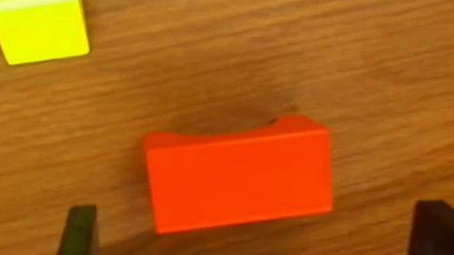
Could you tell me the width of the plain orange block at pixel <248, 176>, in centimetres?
~3.0 centimetres
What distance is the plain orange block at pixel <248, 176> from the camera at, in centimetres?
~19.1 centimetres
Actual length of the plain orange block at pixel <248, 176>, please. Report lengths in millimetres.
~59 millimetres
